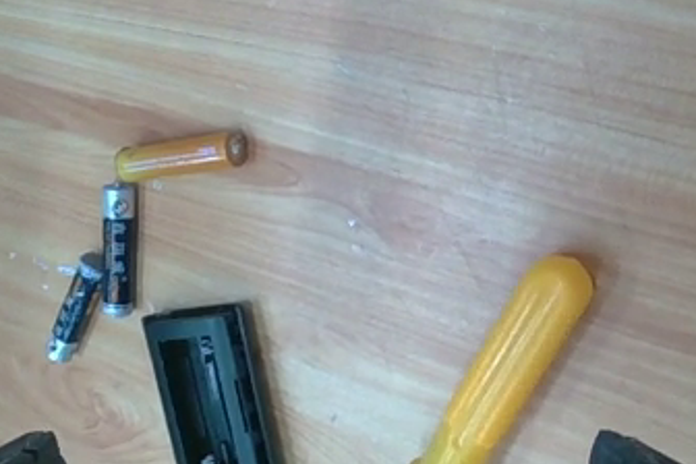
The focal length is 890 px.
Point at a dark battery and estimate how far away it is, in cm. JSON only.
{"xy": [119, 195], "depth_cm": 27.6}
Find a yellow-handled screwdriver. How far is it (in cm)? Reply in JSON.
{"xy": [552, 295], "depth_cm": 20.7}
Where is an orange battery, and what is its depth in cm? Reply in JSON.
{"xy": [204, 154], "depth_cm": 25.3}
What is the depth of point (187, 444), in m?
0.284
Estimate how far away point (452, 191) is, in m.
0.227
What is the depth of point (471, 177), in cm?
22.4
